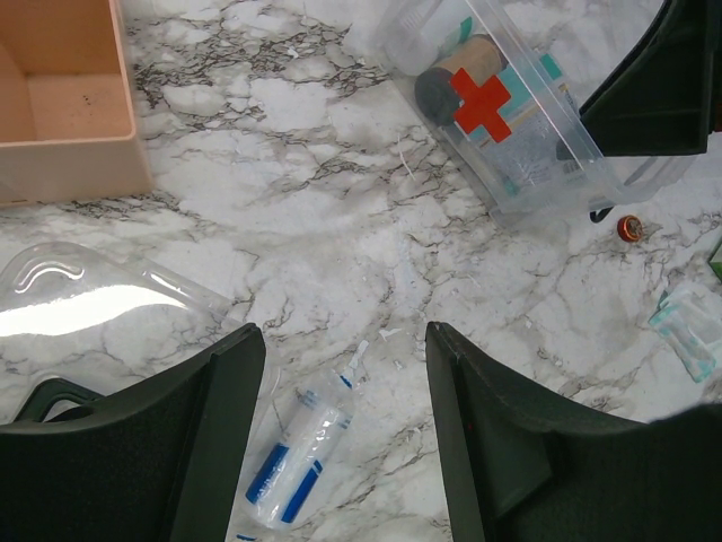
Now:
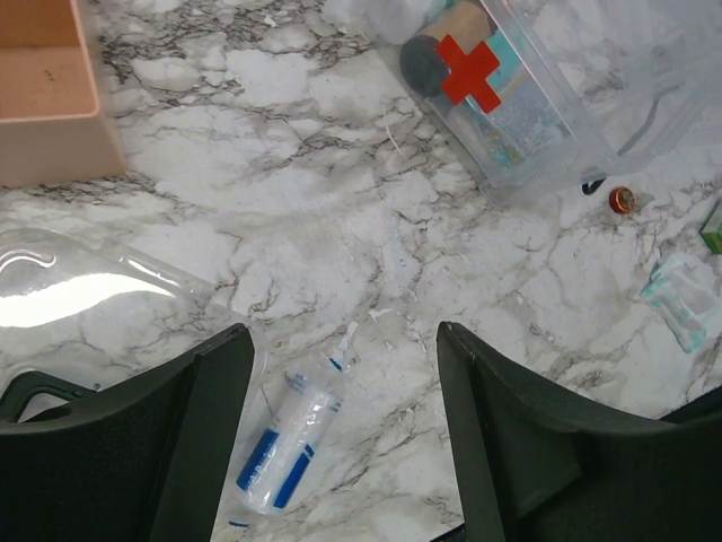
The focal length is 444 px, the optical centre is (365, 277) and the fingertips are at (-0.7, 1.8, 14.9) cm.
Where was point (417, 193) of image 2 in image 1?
[429, 217]
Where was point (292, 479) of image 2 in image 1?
[300, 494]
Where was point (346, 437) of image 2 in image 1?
[353, 454]
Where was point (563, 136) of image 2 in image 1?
[571, 165]
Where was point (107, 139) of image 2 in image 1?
[139, 160]
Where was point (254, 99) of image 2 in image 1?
[275, 125]
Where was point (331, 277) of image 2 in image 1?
[343, 296]
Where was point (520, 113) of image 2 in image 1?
[529, 143]
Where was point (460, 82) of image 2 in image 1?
[472, 113]
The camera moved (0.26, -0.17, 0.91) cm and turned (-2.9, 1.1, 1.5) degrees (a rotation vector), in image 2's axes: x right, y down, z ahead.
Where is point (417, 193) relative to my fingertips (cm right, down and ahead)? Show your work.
Same point in image 1: (429, 217)
Lens distortion: small
With the camera's turn undone = (429, 217) rotated by (2.9, -1.1, -1.5) degrees = (419, 193)
Disparity in x = 419 − 417 = 2 px, too small to triangulate
Depth ≈ 34.5 cm
Right of the camera = (x − centre x) × depth ÷ focal length = (417 − 365) × 34.5 ÷ 444 = 4.0 cm
Down from the camera = (y − centre y) × depth ÷ focal length = (193 − 277) × 34.5 ÷ 444 = -6.5 cm
From the fingertips = (right, down, depth) − fingertips = (4.0, -6.5, 34.5) − (-0.7, 1.8, 14.9) = (4.7, -8.3, 19.6) cm
Between the fingers? no
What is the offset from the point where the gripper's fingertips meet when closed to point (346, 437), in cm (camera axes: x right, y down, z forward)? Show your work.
Same point in image 1: (353, 454)
Lens distortion: small
With the camera's turn undone = (353, 454) rotated by (2.9, -1.1, -1.5) degrees = (349, 429)
Disparity in y = 429 − 437 = -8 px, too small to triangulate
Depth ≈ 31.0 cm
Right of the camera = (x − centre x) × depth ÷ focal length = (346 − 365) × 31.0 ÷ 444 = -1.3 cm
Down from the camera = (y − centre y) × depth ÷ focal length = (437 − 277) × 31.0 ÷ 444 = 11.2 cm
From the fingertips = (right, down, depth) − fingertips = (-1.3, 11.2, 31.0) − (-0.7, 1.8, 14.9) = (-0.6, 9.4, 16.1) cm
Between the fingers? no
